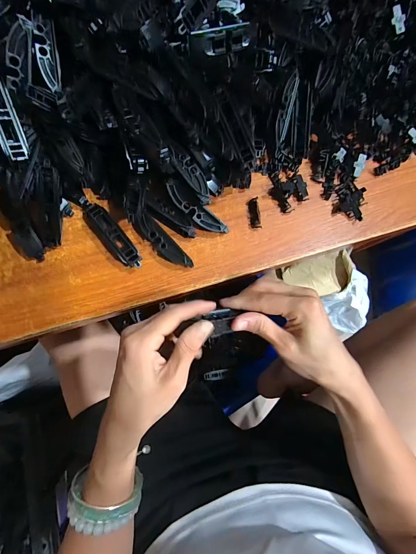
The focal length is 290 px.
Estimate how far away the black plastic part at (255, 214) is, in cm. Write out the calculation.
Endpoints: (252, 198), (256, 228)
Physical size ≈ 3.5 cm
Size in pixels = √((256 − 252)² + (228 − 198)²) = 30 px
Distance = focal length × physical size ÷ size in pixels = 290 × 3.5 ÷ 30 = 33.8 cm
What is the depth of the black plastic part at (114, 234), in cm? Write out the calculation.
Endpoints: (85, 203), (136, 267)
Physical size ≈ 8.4 cm
Size in pixels = √((136 − 85)² + (267 − 203)²) = 82 px
Distance = focal length × physical size ÷ size in pixels = 290 × 8.4 ÷ 82 = 29.7 cm
